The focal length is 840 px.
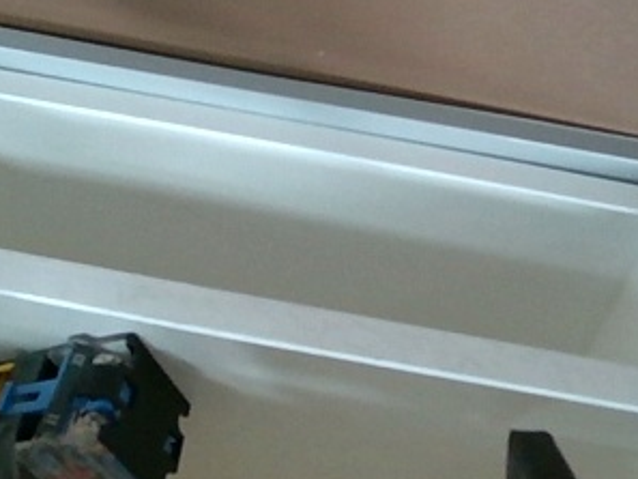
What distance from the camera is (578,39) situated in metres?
0.227

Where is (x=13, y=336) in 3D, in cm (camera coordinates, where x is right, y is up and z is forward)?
(-7.5, -2.3, 20.7)

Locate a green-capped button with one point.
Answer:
[50,422]

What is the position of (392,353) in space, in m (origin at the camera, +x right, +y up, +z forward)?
(0.016, -0.025, 0.190)

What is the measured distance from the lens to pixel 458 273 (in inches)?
10.45

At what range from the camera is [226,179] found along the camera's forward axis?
0.822ft

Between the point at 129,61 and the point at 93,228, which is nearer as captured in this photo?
the point at 129,61

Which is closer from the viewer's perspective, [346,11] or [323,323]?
[323,323]

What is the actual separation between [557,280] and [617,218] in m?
0.031

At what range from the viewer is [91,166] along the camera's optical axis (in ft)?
0.832

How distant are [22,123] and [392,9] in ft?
0.373

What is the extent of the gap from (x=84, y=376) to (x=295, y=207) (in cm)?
8.4

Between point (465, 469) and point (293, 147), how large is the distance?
0.320 feet

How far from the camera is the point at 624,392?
0.628 ft

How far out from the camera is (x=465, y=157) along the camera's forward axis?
24.0 cm

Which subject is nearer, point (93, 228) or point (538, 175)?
point (538, 175)

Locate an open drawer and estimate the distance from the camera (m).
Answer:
(265,99), 0.239 m

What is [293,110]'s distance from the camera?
24.0 centimetres

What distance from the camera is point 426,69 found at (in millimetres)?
242
